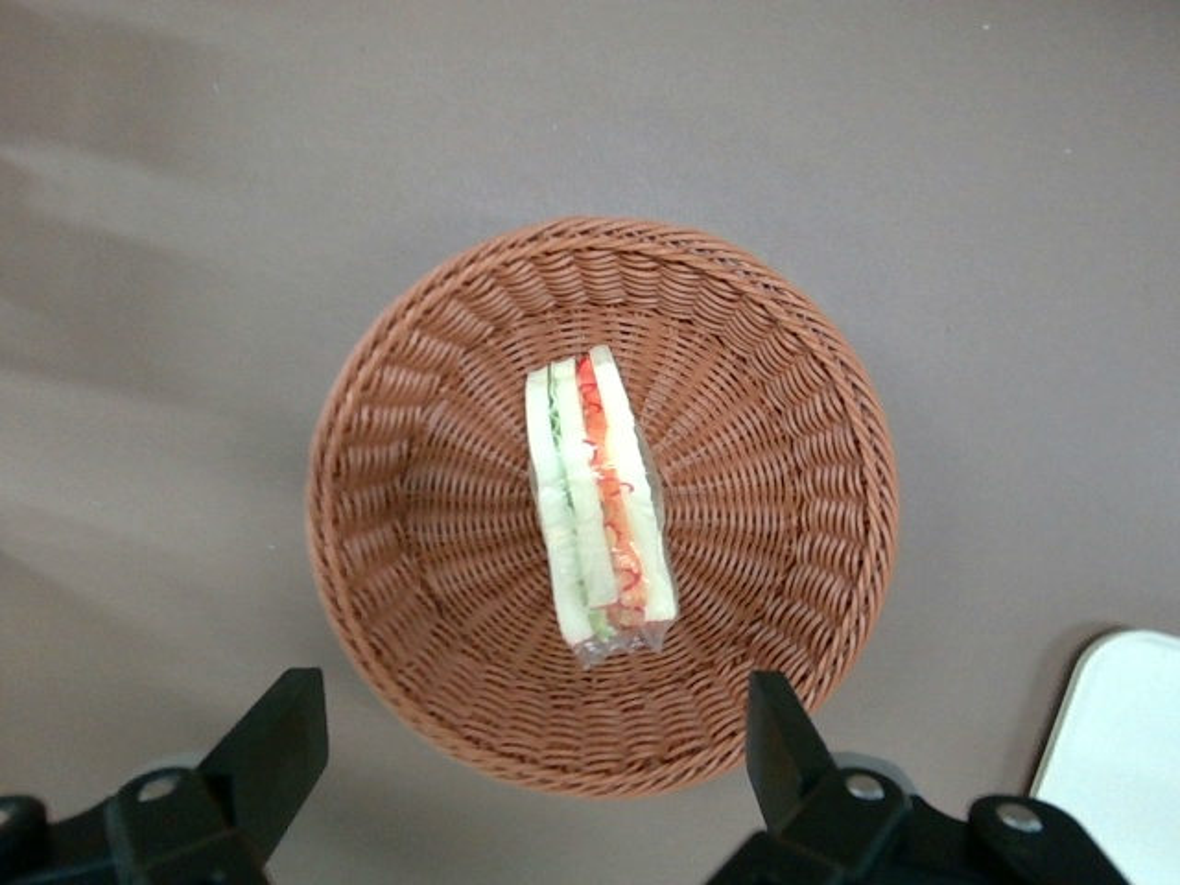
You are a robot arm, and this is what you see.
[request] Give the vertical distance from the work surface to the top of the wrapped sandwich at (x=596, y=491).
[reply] 128 millimeters
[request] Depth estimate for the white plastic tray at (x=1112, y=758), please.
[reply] 420 millimeters
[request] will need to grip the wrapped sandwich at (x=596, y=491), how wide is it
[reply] 52 millimeters
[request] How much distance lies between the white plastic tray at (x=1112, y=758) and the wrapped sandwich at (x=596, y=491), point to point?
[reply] 365 millimeters
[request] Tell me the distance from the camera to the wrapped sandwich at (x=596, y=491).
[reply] 306 millimeters
